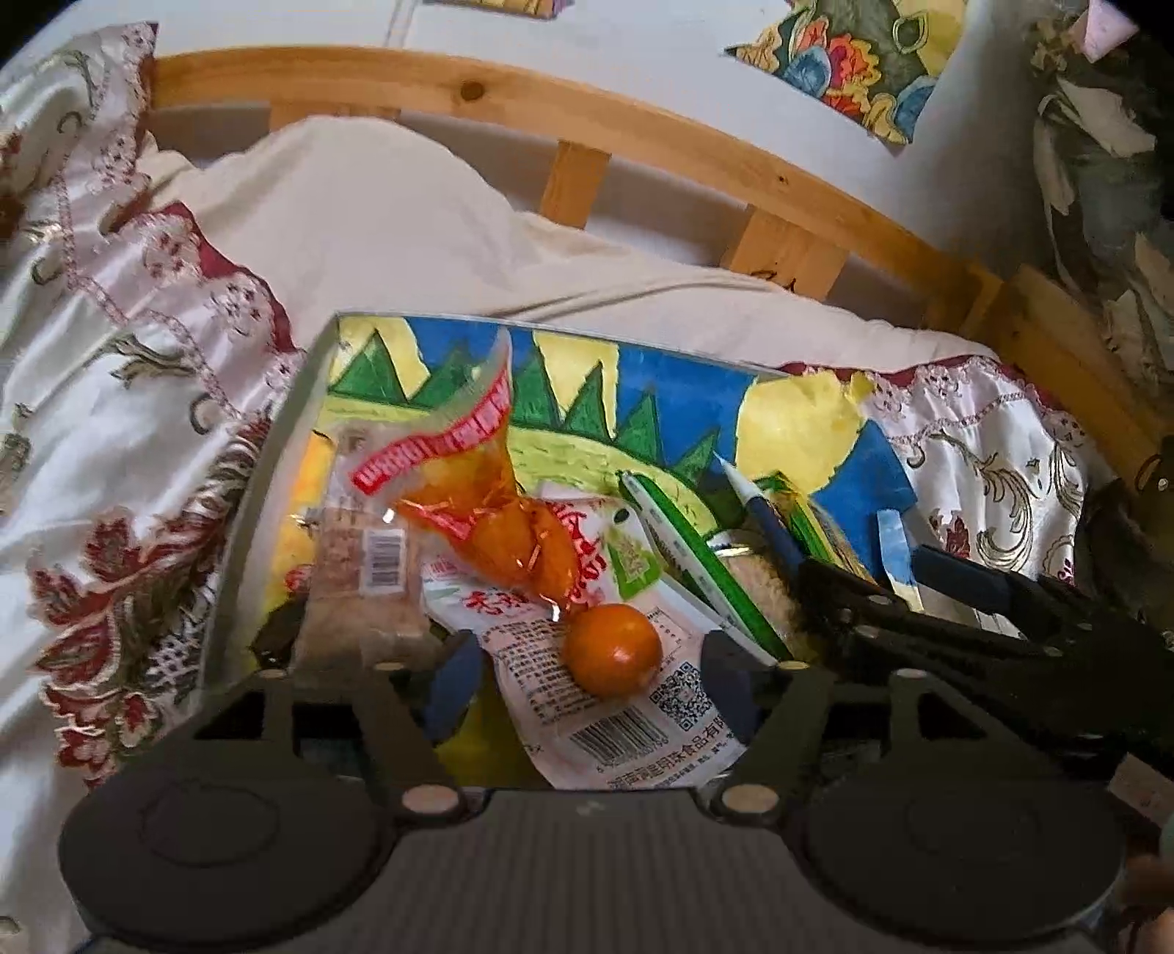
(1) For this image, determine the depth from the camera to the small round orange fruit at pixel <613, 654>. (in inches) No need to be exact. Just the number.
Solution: 7
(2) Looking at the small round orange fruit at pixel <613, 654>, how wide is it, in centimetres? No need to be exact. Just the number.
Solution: 3
